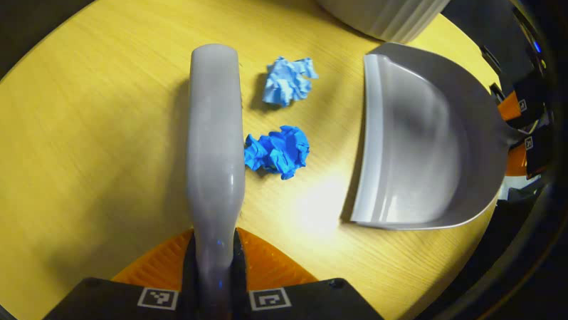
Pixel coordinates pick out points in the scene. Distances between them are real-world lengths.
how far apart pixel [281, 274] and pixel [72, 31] The 3D distance between pixel [281, 274] and pixel [72, 31] comes to 36.7 cm.
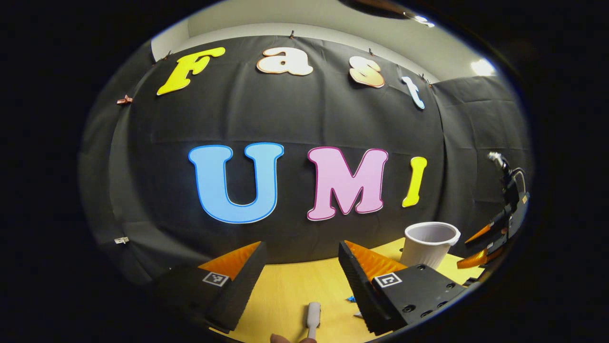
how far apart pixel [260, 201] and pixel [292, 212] The 3D distance between pixel [260, 201] and pixel [292, 212] comes to 12.3 cm.
